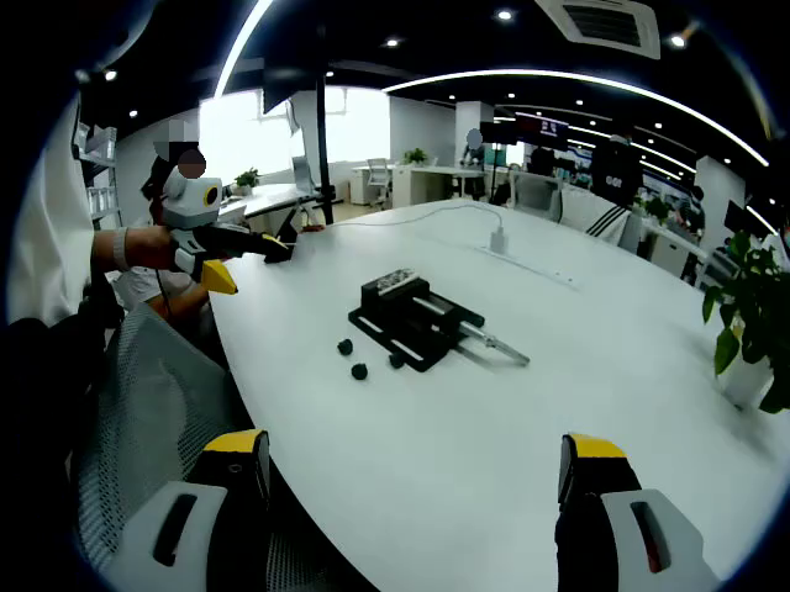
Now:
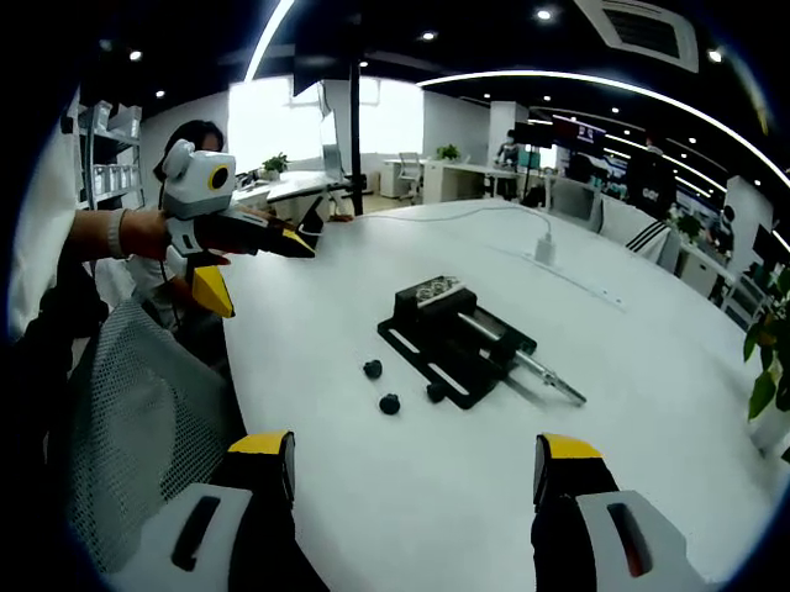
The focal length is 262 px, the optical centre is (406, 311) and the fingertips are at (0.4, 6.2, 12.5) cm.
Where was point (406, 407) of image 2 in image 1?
[373, 373]
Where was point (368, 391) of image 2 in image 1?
[342, 364]
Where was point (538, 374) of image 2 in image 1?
[481, 339]
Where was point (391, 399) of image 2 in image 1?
[360, 367]
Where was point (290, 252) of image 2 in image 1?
[272, 253]
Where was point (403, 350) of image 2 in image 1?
[369, 331]
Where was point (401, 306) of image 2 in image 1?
[366, 296]
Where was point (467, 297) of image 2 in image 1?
[420, 284]
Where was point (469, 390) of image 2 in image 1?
[424, 357]
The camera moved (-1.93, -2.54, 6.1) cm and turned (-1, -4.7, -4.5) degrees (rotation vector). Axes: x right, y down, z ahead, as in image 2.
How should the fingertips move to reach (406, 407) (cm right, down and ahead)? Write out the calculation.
Same point in image 1: (373, 373)
Lens distortion: too large to triangulate
Depth by eye: about 23.0 cm
Right of the camera: about 0.0 cm
Down from the camera: about 8.9 cm
From the fingertips = (right, down, depth) - fingertips = (0.0, 8.9, 23.0) - (0.4, 6.2, 12.5) = (-0.4, 2.7, 10.5) cm
Is that point where the fingertips would close? no
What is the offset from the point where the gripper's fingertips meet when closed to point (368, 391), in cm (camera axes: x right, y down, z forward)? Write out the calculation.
Same point in image 1: (342, 364)
Lens distortion: small
With the camera's turn undone = (342, 364) rotated by (1, 4.7, 4.5) degrees = (361, 354)
Disparity in y = 354 - 391 = -37 px
Pixels from centre = 354 - 311 = 43 px
Depth = (focal length * move down - pixels from centre * move ahead) / disparity = (262 * (-2.54) - 43 * 6.1) / (-37) = (-665.48 - 262.3) / (-37) = -927.78 / (-37) = 25.1 cm
Right of the camera: about -3.8 cm
Down from the camera: about 8.0 cm
From the fingertips = (right, down, depth) - fingertips = (-3.8, 8.0, 25.1) - (0.4, 6.2, 12.5) = (-4.2, 1.8, 12.6) cm
Is that point where the fingertips would close? no
